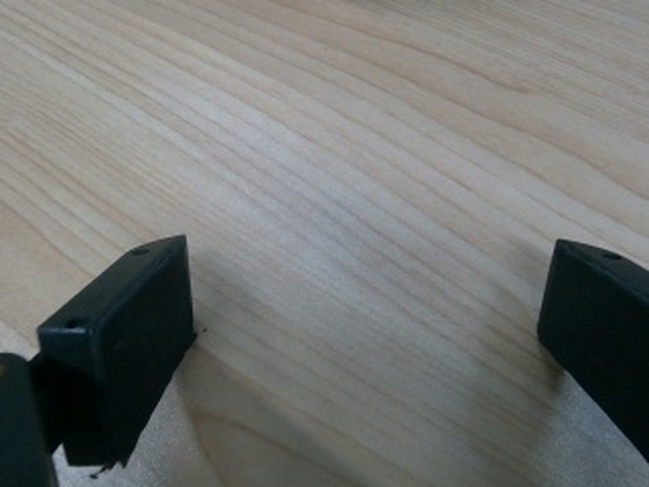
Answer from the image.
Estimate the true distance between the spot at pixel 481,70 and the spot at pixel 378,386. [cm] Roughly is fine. Roughly 10 centimeters in a straight line.
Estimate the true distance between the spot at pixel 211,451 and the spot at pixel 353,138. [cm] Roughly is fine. Roughly 9 centimeters in a straight line.
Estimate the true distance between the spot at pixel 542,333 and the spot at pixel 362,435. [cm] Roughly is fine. Roughly 5 centimeters in a straight line.
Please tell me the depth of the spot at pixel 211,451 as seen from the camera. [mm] 90 millimeters from the camera.
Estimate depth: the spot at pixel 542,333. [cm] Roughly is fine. Estimated at 10 centimeters.
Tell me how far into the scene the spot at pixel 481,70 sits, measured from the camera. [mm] Approximately 141 millimeters.
